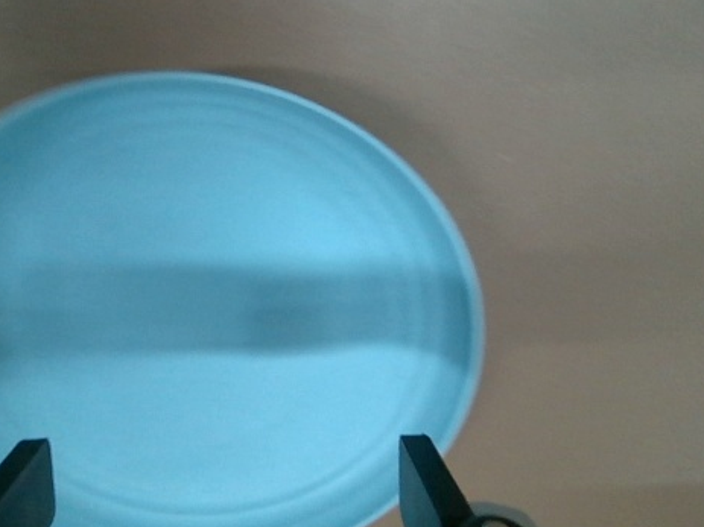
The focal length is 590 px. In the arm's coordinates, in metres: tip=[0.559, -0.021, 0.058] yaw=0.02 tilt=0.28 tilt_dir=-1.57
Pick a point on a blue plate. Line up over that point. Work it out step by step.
Blue plate: pixel (180, 277)
Where the gripper would land: (236, 329)
Error right in the picture ≈ -0.020 m
Error up in the picture ≈ 0.021 m
Picture right, in the arm's axes = (cos(yaw), sin(yaw)) = (cos(0.02), sin(0.02)) = (1.000, 0.020)
Picture up, in the arm's axes = (-sin(yaw), cos(yaw)) = (-0.020, 1.000)
Move = error right × picture right + error up × picture up = -0.020 × (1.000, 0.020) + 0.021 × (-0.020, 1.000) = (-0.020, 0.021) m
New position = tip + move = (0.559, -0.021) + (-0.020, 0.021) = (0.539, 0.000) m
Length of the move = √((-0.020)² + 0.021²) = 0.029 m
Already lined up (within 0.02 m)? 0.029 ≥ 0.02, so no
